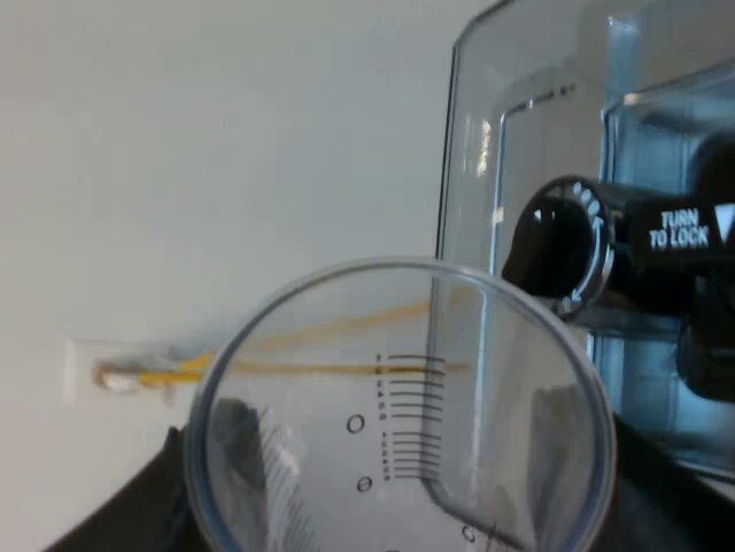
<question>Which has the larger depth value, point (264,220) or point (546,453)?
(A) point (264,220)
(B) point (546,453)</question>
<answer>A</answer>
<question>What's nearer the camera in this picture, point (227,428) or point (239,228)?
(A) point (227,428)
(B) point (239,228)</question>
<answer>A</answer>
<question>When you look at this picture and think about how far things are from the camera, which would you say is nearer, point (716,301) or point (240,113)?
(A) point (716,301)
(B) point (240,113)</question>
<answer>A</answer>
<question>What is the distance between the camera and point (405,94)?
(A) 504 mm
(B) 165 mm
(C) 879 mm
(D) 289 mm</question>
<answer>C</answer>
<question>Please estimate how far point (546,453) lies from point (239,228).
(A) 528 mm
(B) 358 mm
(C) 242 mm
(D) 781 mm</question>
<answer>D</answer>
<question>How much is the distance from point (264,220) to point (405,94)?
(A) 238 mm
(B) 60 mm
(C) 150 mm
(D) 95 mm</question>
<answer>A</answer>
